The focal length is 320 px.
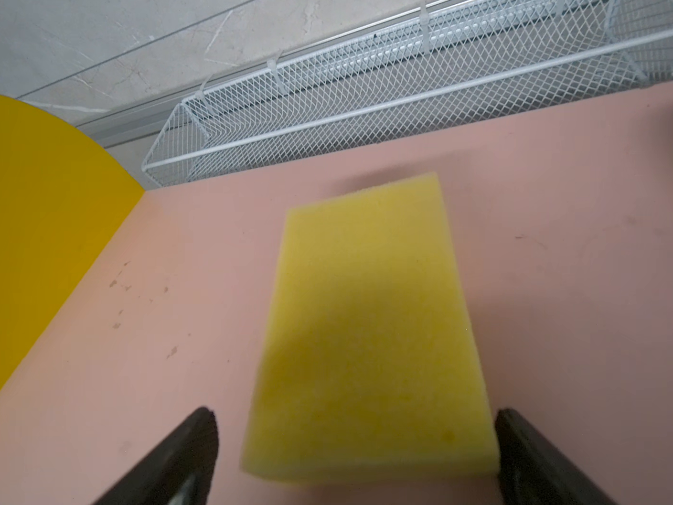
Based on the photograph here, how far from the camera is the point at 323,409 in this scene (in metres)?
0.090

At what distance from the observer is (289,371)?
100mm

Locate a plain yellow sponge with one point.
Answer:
[365, 330]

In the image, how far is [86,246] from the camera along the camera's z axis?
234mm

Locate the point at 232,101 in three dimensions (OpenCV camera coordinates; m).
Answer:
(-0.107, -0.149, 0.342)

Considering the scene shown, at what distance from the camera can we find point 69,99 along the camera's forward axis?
1.374 ft

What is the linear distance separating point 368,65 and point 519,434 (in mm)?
299

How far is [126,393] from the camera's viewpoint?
160 mm

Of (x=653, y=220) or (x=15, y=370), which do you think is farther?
(x=15, y=370)

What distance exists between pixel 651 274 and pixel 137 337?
23.0 cm

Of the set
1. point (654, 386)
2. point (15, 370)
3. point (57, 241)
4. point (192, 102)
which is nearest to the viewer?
point (654, 386)

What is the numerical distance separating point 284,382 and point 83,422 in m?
0.123

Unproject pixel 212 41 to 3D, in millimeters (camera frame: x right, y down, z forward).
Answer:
(-121, -195, 320)

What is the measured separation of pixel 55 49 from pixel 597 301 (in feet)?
1.741

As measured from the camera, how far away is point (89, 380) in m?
0.174

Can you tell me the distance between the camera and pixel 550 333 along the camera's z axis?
0.107 meters

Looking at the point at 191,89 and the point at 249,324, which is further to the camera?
the point at 191,89

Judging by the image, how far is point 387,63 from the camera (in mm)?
291
